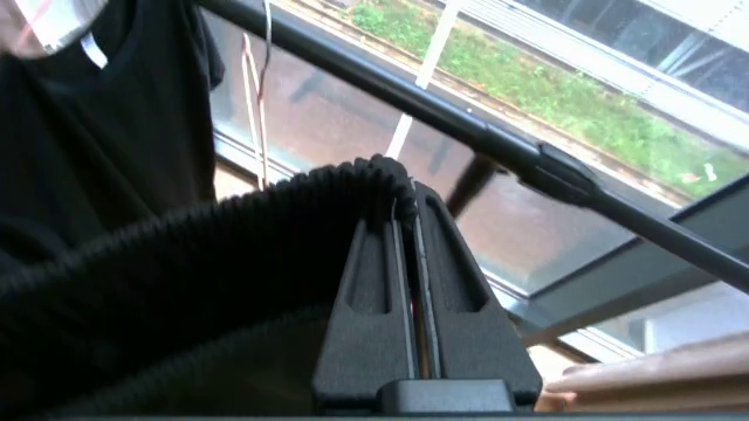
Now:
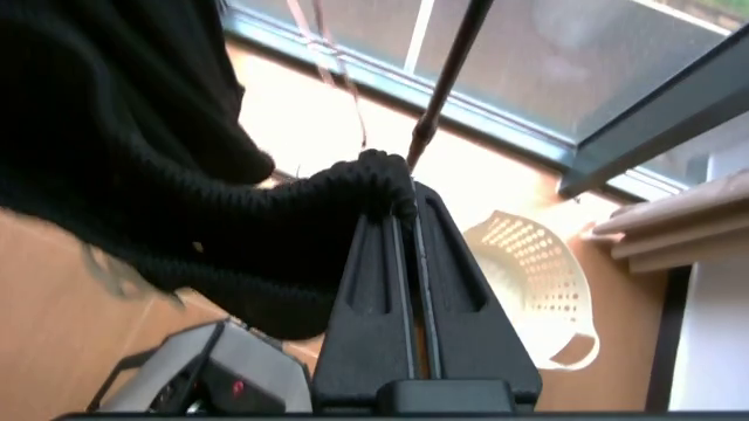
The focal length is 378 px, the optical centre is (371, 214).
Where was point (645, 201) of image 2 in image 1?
[596, 362]
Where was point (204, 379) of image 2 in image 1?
out of view
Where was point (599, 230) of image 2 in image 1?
[551, 388]
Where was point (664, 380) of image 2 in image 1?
out of view
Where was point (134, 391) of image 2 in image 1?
out of view
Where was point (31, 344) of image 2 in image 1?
out of view
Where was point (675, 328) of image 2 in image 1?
out of view
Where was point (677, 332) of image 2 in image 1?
out of view
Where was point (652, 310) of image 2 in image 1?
out of view
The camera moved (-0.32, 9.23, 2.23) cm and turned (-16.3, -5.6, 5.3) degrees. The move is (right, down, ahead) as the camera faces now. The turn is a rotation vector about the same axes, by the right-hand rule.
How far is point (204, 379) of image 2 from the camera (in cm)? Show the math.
Same point in image 1: out of view, so can't triangulate
Estimated depth ≈ 96.5 cm
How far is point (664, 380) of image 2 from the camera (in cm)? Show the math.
Same point in image 1: out of view, so can't triangulate
Estimated depth ≈ 123.6 cm
